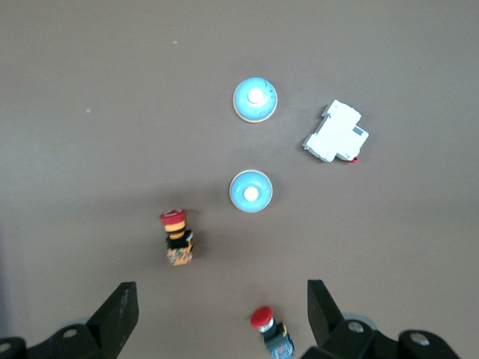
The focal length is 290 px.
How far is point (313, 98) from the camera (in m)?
0.428
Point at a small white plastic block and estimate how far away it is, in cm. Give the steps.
Location: (338, 137)
Opposite edges: (323, 160), (355, 111)
Span in pixels = √((355 − 323)² + (160 − 111)²) = 59 px
True span ≈ 8.0 cm
Depth = focal length × true span / span in pixels = 290 × 8.0 / 59 = 39.3 cm
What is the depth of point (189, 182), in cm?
44.4
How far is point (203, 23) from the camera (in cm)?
42.2
